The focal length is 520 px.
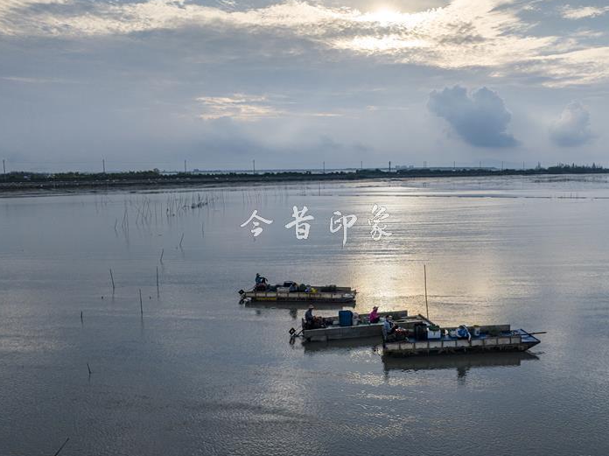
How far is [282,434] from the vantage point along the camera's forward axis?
499 inches

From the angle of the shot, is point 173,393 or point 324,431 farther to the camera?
point 173,393

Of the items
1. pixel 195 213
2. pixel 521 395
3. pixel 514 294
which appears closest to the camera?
pixel 521 395

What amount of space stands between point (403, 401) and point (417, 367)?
8.90 ft

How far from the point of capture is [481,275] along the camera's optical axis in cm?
2724

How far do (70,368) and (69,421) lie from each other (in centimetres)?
352

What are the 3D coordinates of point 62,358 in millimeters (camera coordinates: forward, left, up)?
(17797, 8155, -4405)

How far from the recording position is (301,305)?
2427 cm

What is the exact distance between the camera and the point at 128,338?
19648mm

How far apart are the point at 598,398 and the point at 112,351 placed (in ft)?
50.2

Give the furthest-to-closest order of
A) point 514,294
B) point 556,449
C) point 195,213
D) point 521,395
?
1. point 195,213
2. point 514,294
3. point 521,395
4. point 556,449

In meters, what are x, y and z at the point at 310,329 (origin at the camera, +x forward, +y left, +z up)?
(19.46, -0.22, -3.80)

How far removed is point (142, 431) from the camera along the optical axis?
42.9 ft

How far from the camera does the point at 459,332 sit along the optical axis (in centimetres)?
1758

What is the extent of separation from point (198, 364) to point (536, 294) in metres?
15.6

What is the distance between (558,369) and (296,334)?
9012 mm

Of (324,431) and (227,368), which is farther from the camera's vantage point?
(227,368)

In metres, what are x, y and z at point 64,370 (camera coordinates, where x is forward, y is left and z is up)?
(16.78, 7.64, -4.54)

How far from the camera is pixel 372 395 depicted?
14634 millimetres

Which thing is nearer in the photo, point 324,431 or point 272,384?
point 324,431

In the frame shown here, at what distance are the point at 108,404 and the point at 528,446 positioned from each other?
10908 mm

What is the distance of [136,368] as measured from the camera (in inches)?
666

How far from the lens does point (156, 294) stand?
2576 cm
